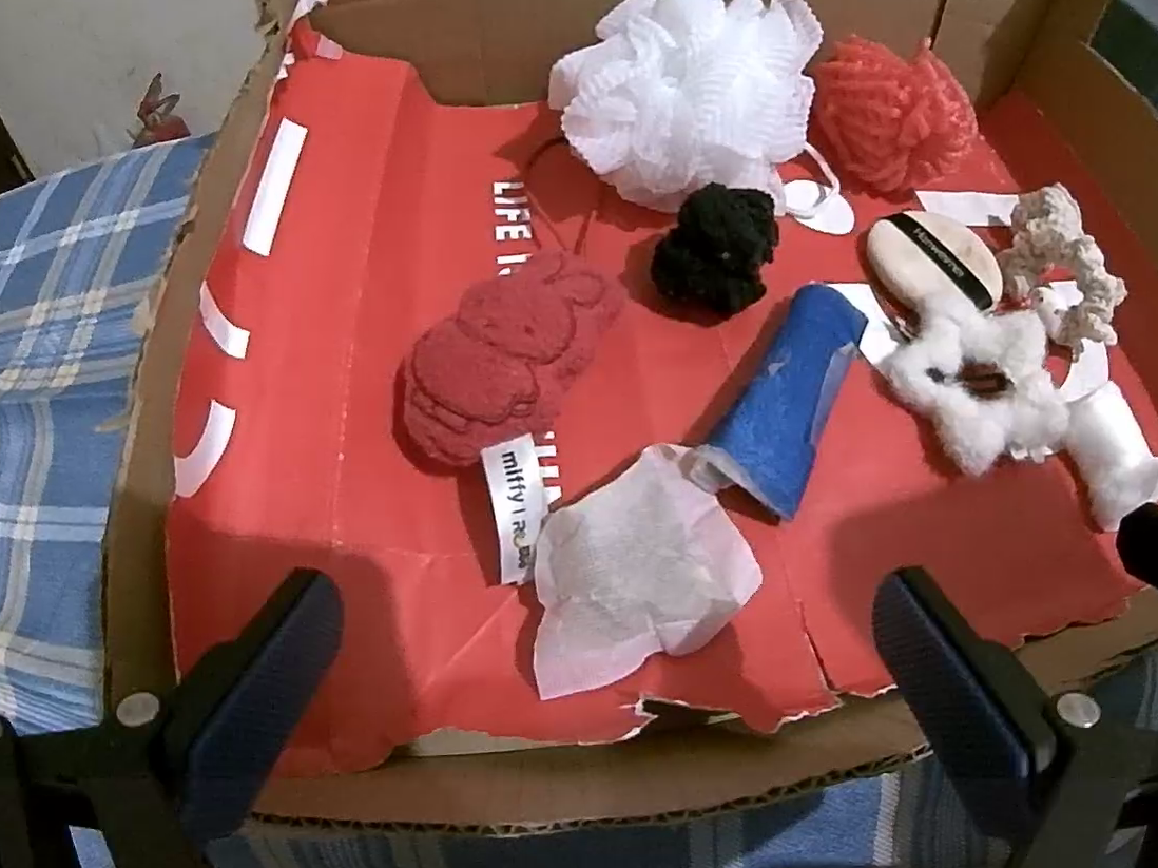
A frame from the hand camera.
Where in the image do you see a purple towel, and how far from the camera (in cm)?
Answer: I don't see any purple towel in this image.
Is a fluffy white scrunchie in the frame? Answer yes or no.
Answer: Yes
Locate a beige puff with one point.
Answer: (924, 270)
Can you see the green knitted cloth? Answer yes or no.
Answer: No
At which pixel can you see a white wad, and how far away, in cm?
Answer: (1116, 459), 17 cm
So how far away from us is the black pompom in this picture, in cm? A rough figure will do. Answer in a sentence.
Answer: Along the camera's viewing axis, the black pompom is 18 cm out.
